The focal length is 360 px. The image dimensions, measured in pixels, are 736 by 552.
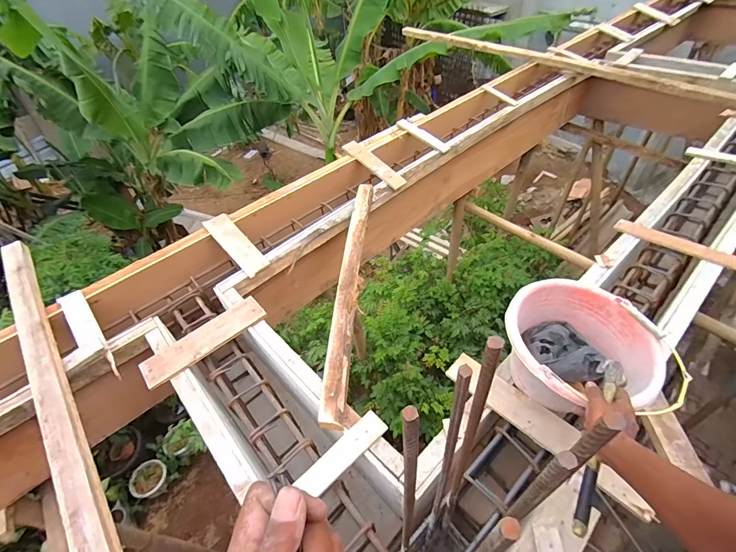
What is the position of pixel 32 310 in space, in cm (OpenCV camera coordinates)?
(-96.1, 9.9, 102.3)

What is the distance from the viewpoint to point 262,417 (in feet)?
3.73

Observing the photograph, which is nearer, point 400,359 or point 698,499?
point 698,499

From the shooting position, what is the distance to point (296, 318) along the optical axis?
108.95 inches

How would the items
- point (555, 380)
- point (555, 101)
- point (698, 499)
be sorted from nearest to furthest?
point (698, 499), point (555, 380), point (555, 101)

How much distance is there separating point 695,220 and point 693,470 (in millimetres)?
1181

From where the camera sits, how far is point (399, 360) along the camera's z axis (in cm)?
219.4

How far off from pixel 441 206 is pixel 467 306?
2.862 feet

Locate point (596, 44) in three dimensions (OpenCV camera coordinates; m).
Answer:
(1.387, -1.408, 2.166)

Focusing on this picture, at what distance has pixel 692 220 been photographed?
56.93 inches

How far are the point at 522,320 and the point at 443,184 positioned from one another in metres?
1.05

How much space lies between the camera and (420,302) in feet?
8.21

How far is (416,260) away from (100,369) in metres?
1.85

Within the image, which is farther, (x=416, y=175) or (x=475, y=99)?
(x=475, y=99)

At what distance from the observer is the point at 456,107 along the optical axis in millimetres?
1709

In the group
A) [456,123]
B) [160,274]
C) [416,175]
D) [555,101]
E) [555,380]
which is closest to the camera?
[555,380]

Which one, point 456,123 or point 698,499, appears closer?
point 698,499

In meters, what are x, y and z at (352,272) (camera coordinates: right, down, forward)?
(-0.048, -0.010, 1.088)

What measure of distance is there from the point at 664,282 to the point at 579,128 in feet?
5.41

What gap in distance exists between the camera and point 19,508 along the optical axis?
111.7 centimetres

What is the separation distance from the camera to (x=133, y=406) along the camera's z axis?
46.96 inches

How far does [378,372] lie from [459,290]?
797mm

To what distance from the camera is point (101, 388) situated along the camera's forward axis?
1120 mm
